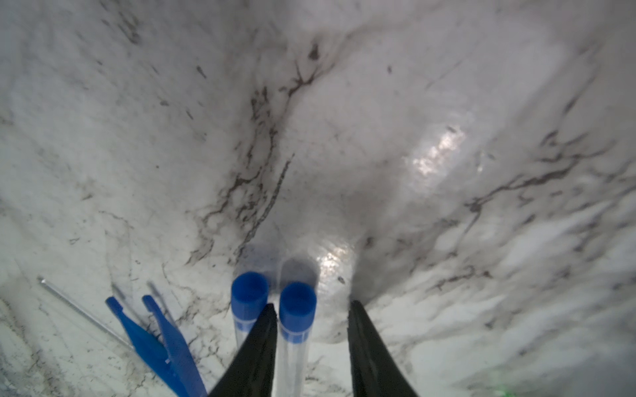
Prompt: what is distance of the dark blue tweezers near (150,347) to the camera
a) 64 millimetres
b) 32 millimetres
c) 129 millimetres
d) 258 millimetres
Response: c

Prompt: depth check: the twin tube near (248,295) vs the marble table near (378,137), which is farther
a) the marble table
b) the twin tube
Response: b

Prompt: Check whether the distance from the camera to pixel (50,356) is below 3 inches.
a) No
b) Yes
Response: a

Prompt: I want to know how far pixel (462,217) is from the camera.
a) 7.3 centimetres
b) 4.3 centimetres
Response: a

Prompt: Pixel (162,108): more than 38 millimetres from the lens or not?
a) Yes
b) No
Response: a

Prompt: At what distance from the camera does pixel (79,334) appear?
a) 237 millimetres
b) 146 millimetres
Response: b

